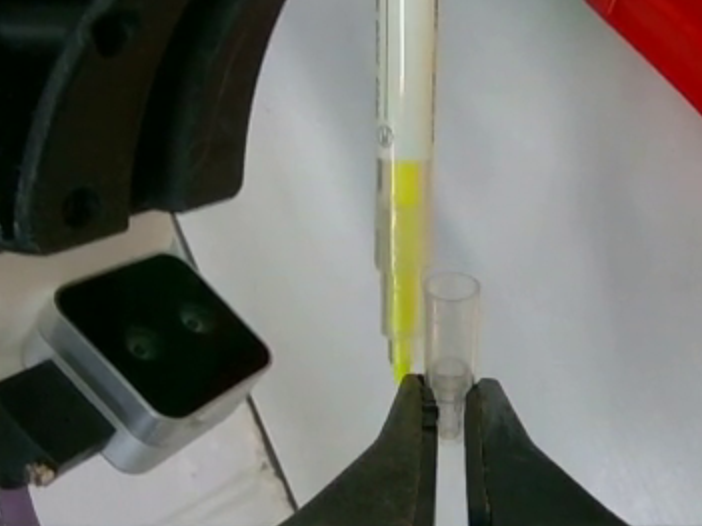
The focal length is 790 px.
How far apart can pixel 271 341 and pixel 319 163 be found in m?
0.101

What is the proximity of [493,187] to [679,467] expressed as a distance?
0.488 feet

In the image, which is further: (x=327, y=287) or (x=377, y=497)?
(x=327, y=287)

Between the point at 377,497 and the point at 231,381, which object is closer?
the point at 377,497

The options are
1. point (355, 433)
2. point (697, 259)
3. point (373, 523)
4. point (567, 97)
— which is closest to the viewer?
point (373, 523)

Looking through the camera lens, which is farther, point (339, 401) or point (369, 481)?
point (339, 401)

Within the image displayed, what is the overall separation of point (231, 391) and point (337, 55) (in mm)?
263

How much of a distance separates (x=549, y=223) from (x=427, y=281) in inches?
8.98

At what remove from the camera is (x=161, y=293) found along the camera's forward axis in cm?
19.6

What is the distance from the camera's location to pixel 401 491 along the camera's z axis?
0.297 feet

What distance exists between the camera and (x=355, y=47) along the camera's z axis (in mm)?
405

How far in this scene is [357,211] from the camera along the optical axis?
1.332 feet

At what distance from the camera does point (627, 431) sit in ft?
1.073

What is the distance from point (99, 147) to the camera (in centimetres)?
14.3

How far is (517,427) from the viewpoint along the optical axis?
11.2cm

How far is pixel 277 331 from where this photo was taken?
1.438 feet

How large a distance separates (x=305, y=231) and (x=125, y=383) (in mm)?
258

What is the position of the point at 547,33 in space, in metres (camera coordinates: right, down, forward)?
(0.088, -0.103, 0.345)

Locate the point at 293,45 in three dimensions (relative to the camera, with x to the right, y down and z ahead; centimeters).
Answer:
(-3.0, -11.6, 42.7)

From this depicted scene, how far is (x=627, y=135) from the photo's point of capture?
32.5 centimetres

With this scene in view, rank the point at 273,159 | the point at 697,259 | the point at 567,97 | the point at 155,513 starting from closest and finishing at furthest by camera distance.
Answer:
the point at 697,259 → the point at 567,97 → the point at 273,159 → the point at 155,513

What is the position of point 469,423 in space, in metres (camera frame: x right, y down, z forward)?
(0.018, 0.024, 0.116)

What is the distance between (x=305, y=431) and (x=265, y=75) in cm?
19.4
